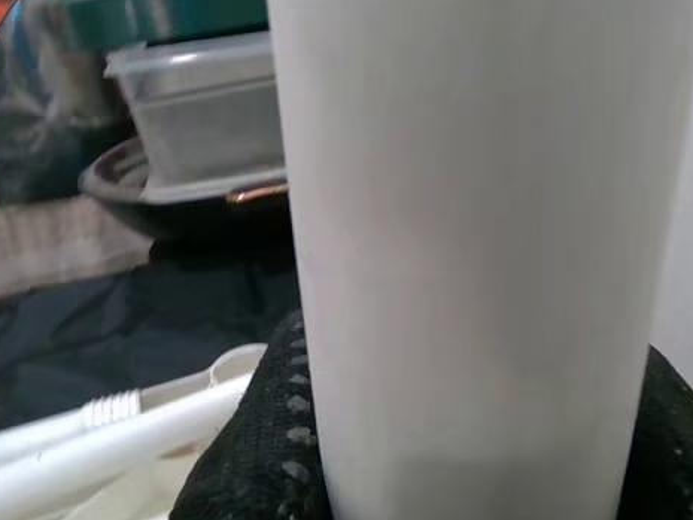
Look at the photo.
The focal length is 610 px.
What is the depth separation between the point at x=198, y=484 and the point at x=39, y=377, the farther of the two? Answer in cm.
46.6 centimetres
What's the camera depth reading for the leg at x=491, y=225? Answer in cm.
5.4 centimetres
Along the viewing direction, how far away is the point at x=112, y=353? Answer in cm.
54.1 centimetres
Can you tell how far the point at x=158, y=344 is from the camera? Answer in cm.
54.5 centimetres
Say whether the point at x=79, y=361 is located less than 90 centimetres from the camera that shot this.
yep
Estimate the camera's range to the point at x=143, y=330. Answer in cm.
56.9 centimetres
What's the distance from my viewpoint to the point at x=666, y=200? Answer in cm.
5.7 centimetres
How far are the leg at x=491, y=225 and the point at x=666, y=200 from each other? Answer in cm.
1.9 centimetres
